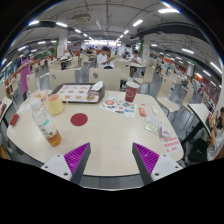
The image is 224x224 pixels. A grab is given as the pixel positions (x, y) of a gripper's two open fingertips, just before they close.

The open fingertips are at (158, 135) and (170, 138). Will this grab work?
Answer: Yes

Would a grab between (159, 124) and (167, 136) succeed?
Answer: No

